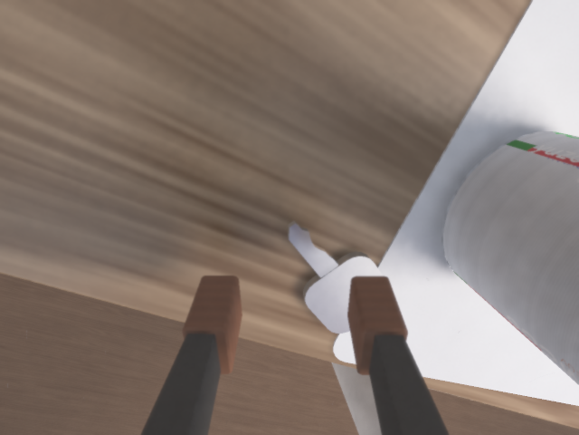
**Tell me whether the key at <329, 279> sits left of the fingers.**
no

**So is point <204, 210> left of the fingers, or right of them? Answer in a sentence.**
To grasp point <204, 210>, the jaws have to slide left.

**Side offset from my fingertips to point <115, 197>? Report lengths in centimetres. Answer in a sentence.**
The lateral shift required before the jaws line up with point <115, 197> is 4.6 centimetres left.

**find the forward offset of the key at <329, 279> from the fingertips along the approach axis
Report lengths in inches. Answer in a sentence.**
The forward offset of the key at <329, 279> from the gripper's fingertips along the approach axis is 0.7 inches.

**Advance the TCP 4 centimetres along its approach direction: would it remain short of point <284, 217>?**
no

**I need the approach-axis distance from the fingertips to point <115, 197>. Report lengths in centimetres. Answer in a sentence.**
Moving straight along its axis, the tool tip reaches the level of point <115, 197> after 1.3 centimetres.

